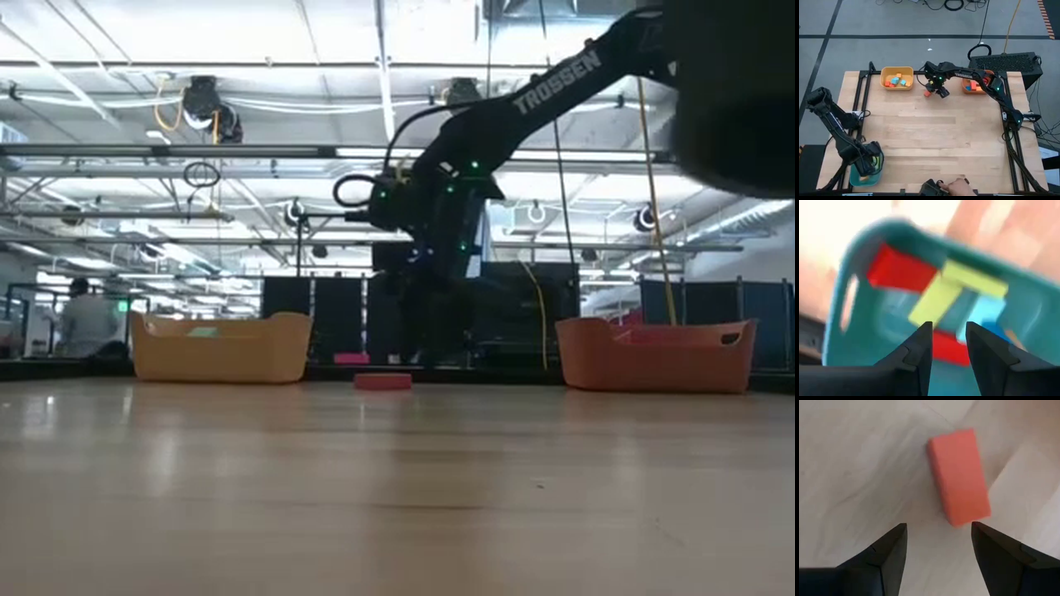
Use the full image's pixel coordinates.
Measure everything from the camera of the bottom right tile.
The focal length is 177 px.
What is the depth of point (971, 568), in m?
0.139
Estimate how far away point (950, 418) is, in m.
0.121
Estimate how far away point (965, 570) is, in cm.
13.8
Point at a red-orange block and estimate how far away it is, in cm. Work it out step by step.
Pixel: (958, 476)
Endpoints: (948, 434), (970, 522)
Apparent span = √((970 - 948)² + (522 - 434)²) = 91 px
Actual span ≈ 5.8 cm
Distance = focal length × actual span / apparent span = 177 × 5.8 / 91 = 11.3 cm
